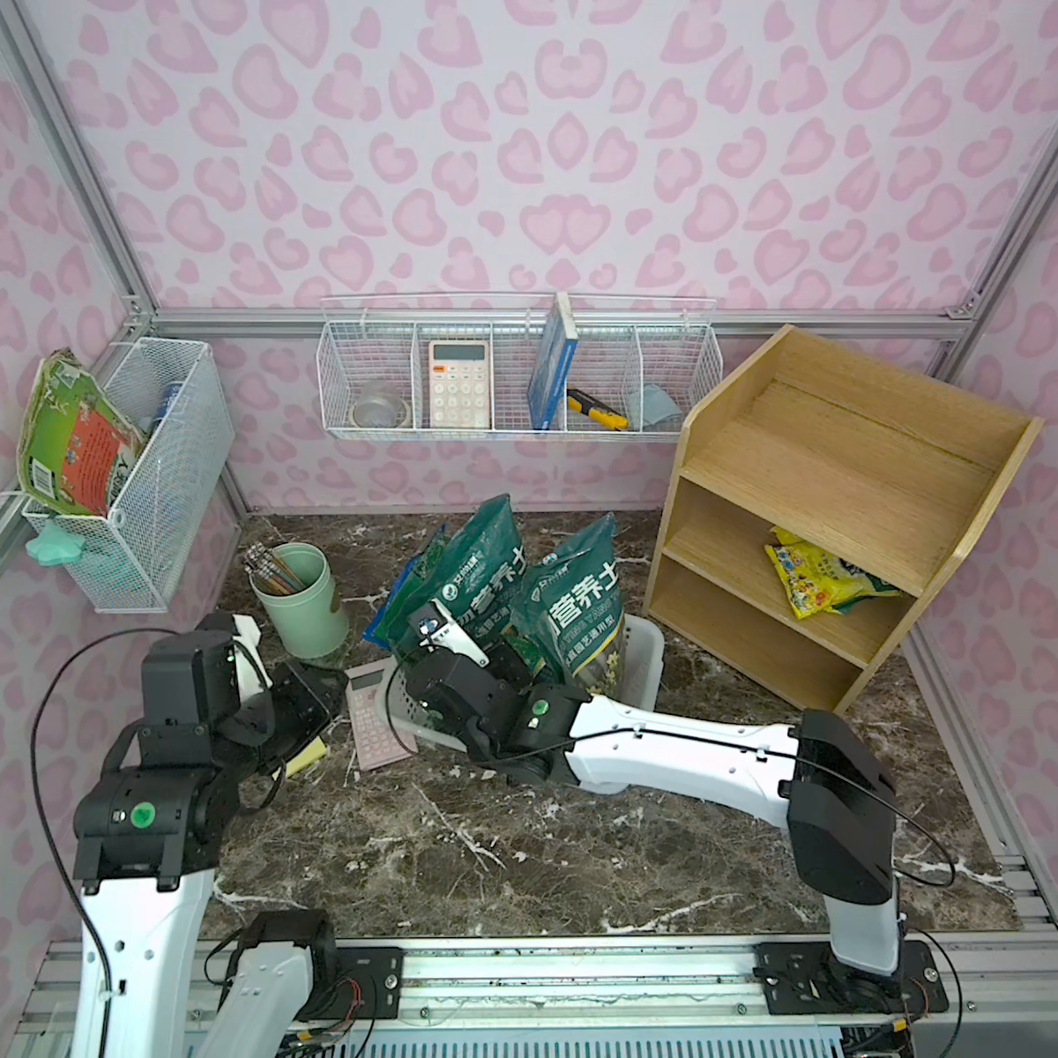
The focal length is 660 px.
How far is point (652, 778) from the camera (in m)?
0.53
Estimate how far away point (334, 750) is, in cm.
93.7
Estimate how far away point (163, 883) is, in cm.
40.4
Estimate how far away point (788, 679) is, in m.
0.98
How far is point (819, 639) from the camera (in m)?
0.85
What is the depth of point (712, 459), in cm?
84.1
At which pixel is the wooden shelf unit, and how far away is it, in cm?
(822, 498), 79.5 cm
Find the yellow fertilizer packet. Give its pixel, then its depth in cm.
(815, 581), 86.4 cm
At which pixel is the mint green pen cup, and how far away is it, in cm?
(314, 622), 97.4 cm
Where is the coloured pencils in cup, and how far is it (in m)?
(274, 573), 0.931 m
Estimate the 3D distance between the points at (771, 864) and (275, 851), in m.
0.63
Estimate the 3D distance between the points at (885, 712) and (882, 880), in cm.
57.1
